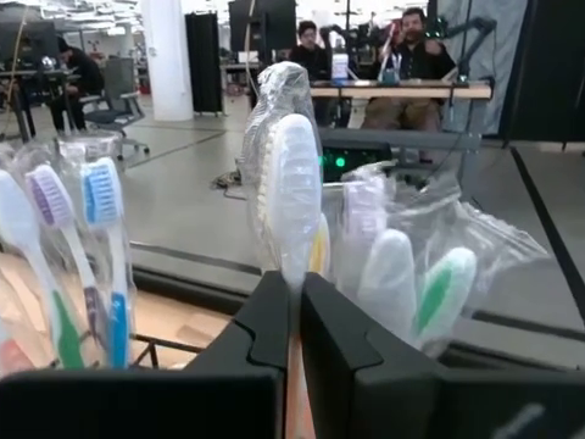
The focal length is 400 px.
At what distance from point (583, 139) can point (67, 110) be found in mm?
5547

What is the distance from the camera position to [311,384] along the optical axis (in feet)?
0.28

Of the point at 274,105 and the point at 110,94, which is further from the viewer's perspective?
the point at 110,94

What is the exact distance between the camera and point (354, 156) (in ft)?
9.16

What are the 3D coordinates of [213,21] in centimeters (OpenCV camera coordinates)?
(-118.3, -296.7, 583.0)

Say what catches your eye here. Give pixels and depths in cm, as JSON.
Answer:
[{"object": "wrapped white toothbrush", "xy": [285, 183], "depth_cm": 10.1}]

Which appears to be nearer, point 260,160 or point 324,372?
point 324,372

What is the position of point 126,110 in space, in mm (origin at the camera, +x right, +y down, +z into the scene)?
(-1939, -1271, 4439)

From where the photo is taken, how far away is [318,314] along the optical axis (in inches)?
3.09

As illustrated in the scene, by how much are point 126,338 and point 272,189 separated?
13.3 centimetres

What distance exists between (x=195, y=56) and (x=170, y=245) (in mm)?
4642

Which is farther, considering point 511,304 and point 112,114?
point 112,114

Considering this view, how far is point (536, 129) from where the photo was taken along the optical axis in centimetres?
445.4

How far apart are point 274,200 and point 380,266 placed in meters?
0.04

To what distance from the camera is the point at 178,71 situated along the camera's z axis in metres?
5.84

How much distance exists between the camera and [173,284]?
409 millimetres

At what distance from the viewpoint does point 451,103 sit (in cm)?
264.2

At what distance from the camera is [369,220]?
149mm
